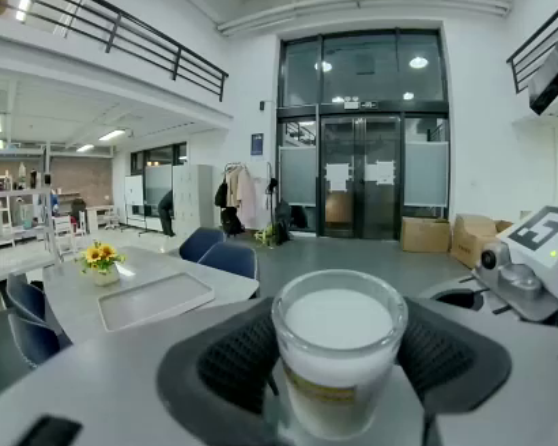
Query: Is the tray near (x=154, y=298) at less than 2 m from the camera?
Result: Yes.
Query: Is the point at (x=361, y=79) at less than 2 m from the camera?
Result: No.
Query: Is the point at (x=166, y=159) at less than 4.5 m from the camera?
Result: No.
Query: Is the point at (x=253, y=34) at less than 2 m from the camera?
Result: No.
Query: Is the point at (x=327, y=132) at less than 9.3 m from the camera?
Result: Yes.
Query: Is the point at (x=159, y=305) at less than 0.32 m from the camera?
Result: No.
